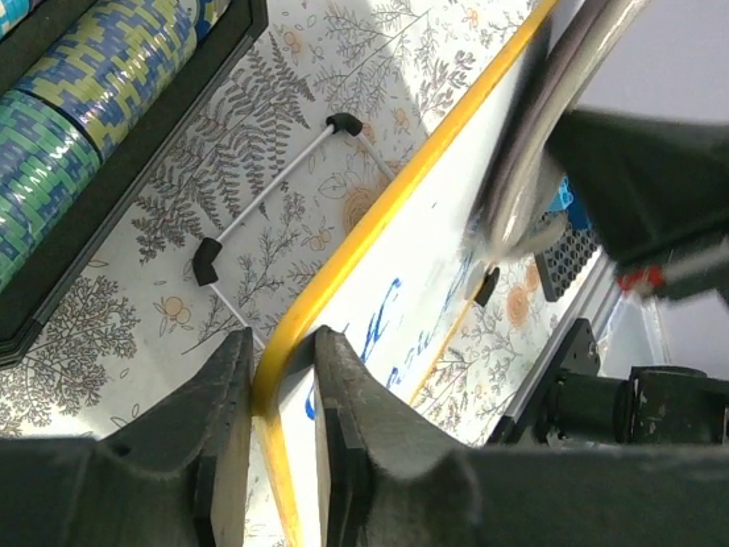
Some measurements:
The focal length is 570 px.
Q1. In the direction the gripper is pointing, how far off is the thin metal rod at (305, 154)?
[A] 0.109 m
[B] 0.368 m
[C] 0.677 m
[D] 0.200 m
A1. [D]

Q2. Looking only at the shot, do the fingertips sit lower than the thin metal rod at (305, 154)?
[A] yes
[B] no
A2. [A]

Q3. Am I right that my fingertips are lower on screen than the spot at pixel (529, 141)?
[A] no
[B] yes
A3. [B]

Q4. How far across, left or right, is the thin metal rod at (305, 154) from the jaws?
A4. Right: 0.006 m

